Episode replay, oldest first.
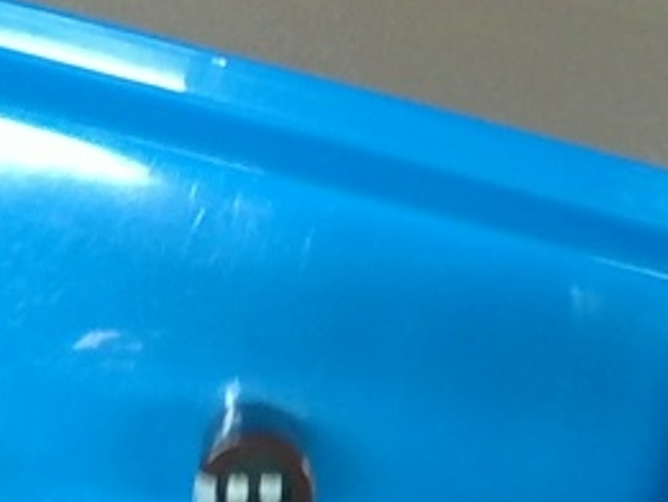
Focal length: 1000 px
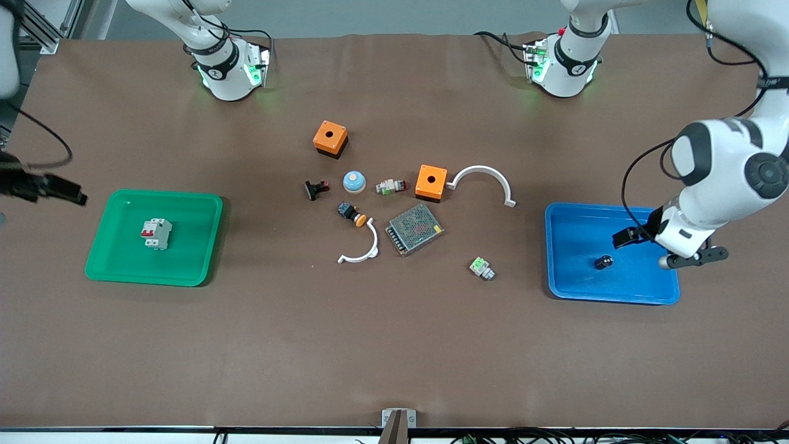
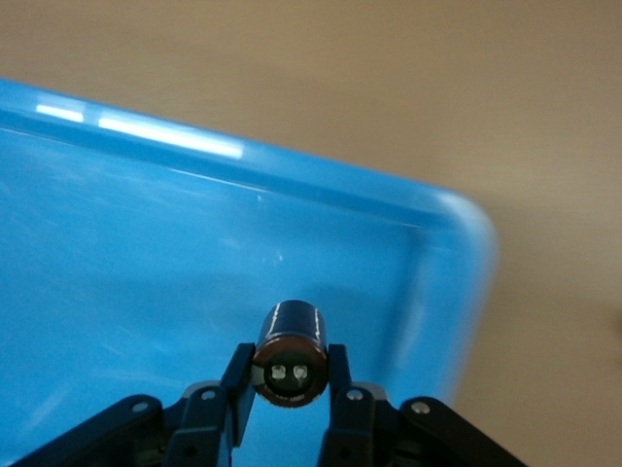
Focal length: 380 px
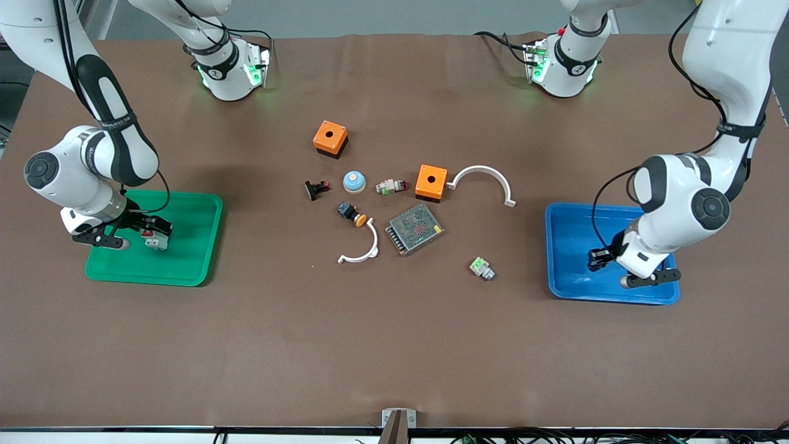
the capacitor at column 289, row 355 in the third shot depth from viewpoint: 0.140 metres
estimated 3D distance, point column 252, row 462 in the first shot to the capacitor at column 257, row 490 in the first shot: 0.007 metres
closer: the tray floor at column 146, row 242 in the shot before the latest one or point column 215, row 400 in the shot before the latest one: point column 215, row 400 in the shot before the latest one
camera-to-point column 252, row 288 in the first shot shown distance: 0.277 metres
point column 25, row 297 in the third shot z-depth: 0.212 metres
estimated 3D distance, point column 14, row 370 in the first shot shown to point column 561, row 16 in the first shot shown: 0.179 metres
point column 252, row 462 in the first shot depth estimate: 0.244 metres
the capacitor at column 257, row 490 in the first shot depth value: 0.241 metres
